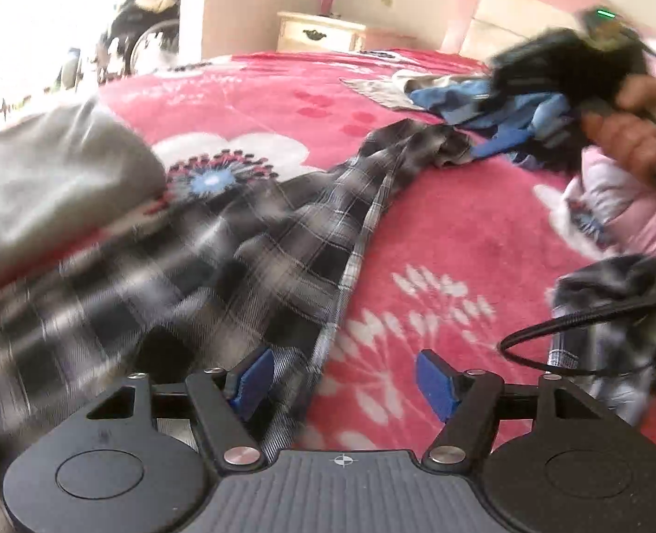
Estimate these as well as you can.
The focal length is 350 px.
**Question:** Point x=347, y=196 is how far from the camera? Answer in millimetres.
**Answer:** 269 millimetres

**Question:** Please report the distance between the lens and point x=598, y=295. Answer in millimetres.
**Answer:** 225 millimetres

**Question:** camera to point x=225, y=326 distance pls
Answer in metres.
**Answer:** 0.173 metres

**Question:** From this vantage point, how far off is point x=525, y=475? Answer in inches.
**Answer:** 1.9 inches

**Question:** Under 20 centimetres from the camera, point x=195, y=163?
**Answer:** nope

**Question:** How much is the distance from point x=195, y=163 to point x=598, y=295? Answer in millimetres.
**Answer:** 397 millimetres

